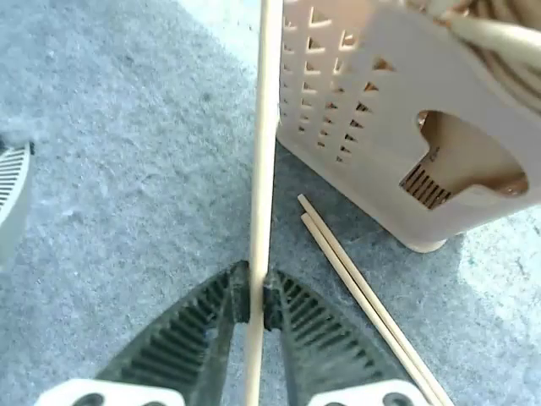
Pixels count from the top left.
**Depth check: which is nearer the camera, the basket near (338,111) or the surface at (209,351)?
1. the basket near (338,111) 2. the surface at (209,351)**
2.

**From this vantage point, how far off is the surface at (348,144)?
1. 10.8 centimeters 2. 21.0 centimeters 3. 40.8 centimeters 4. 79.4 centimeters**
2.

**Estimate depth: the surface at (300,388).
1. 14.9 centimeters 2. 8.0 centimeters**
2.

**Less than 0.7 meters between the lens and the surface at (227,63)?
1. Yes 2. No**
1.

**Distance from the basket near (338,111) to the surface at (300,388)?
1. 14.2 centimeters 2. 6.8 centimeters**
1.

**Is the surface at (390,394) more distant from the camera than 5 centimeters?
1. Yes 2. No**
1.

